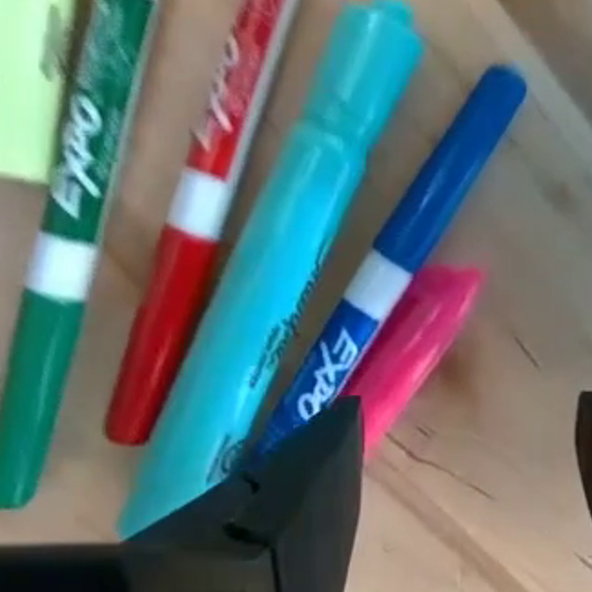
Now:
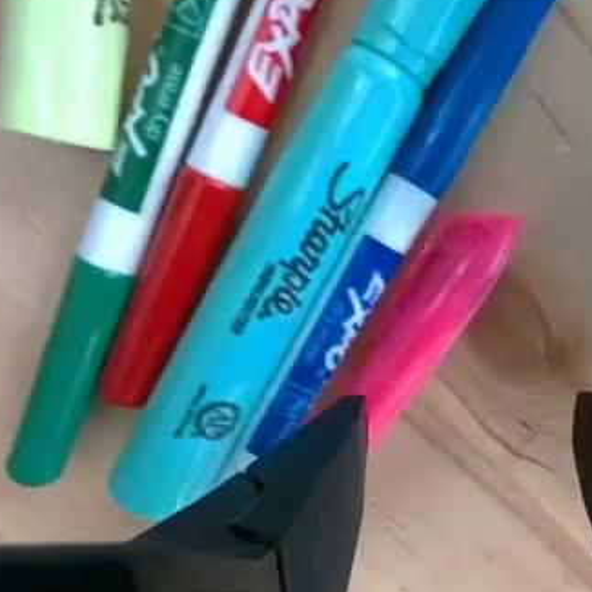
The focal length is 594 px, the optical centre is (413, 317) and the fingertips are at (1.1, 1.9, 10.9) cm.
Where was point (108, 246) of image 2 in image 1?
[57, 275]
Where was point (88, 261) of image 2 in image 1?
[37, 289]
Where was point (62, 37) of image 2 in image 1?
[8, 76]
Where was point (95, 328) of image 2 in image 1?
[49, 353]
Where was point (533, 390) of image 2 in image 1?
[430, 401]
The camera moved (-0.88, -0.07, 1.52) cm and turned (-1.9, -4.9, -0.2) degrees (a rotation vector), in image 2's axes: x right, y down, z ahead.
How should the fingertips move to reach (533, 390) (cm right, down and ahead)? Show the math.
Same point in image 1: (430, 401)
Lens distortion: small
Corrected for the turn = (430, 401) rotated by (1.9, 4.9, 0.2) degrees = (481, 382)
Parallax in x = 481 - 533 = -52 px
Pixels from centre = 481 - 413 = 68 px
Depth = (focal length * move right - pixels from centre * move ahead) / parallax = (594 * (-0.88) - 68 * 1.52) / (-52) = (-522.72 - 103.36) / (-52) = -626.08 / (-52) = 12.0 cm
Right of the camera = (x - centre x) * depth / focal length = (533 - 413) * 12.0 / 594 = 2.4 cm
Down from the camera = (y - centre y) * depth / focal length = (390 - 317) * 12.0 / 594 = 1.5 cm
Offset = (right, down, depth) - fingertips = (2.4, 1.5, 12.0) - (1.1, 1.9, 10.9) = (1.3, -0.4, 1.1) cm
Would closing now pinch that exact spot? maybe
